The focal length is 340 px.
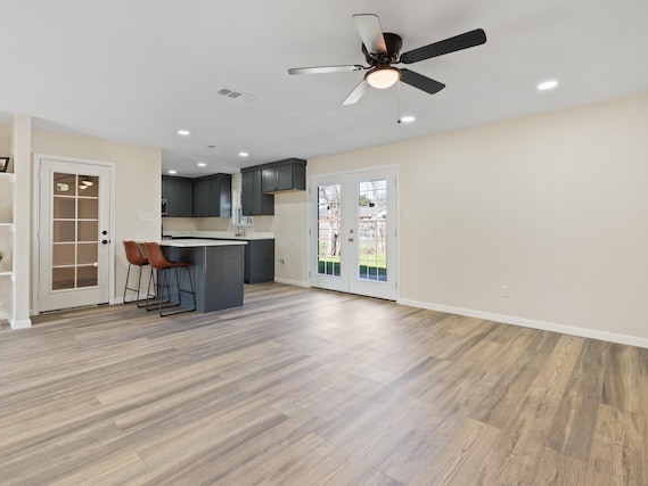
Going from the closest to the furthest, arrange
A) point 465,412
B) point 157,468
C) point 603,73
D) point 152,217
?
point 157,468, point 465,412, point 603,73, point 152,217

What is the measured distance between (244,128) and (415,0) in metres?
2.87

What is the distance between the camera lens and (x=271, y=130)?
4499mm

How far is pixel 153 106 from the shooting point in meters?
3.58

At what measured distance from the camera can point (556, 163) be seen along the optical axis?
3.83 m

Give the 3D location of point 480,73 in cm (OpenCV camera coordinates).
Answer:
(132, -144, 291)

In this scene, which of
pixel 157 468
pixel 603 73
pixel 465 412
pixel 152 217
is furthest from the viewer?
pixel 152 217

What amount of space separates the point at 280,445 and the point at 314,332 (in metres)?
1.95

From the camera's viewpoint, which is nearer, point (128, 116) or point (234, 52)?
point (234, 52)

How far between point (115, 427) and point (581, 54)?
13.3 ft

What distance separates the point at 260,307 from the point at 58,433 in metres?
3.03

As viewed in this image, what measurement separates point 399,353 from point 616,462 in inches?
63.8

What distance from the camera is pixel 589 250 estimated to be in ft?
12.0

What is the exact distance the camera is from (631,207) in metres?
3.44

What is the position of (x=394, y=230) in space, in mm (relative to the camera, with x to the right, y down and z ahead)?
(1077, -191, 5245)

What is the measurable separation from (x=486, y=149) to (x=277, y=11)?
10.6 feet

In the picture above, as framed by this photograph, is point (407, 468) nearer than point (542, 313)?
Yes

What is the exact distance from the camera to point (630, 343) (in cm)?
345

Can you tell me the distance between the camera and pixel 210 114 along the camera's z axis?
12.7ft

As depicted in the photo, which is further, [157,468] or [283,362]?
[283,362]

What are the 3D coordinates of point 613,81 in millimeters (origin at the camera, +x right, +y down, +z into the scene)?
(2561, -1433, 3069)

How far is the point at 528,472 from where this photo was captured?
1646 millimetres

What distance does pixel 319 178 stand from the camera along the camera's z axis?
628 cm
